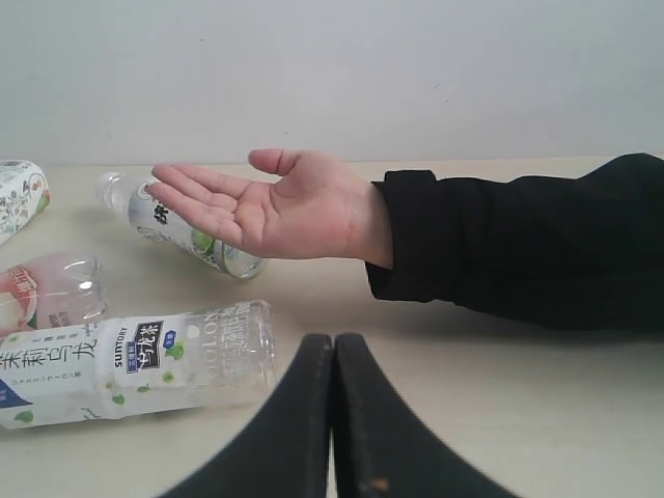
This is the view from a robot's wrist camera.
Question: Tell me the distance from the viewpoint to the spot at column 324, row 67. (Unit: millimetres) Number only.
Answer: 628

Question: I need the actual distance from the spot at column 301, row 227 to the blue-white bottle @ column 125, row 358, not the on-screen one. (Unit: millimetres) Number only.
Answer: 134

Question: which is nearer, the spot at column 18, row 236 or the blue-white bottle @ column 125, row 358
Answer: blue-white bottle @ column 125, row 358

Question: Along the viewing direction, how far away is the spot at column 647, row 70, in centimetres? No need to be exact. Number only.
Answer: 60

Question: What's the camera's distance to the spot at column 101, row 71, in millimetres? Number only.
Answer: 654

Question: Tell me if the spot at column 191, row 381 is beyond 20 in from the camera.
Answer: Nope

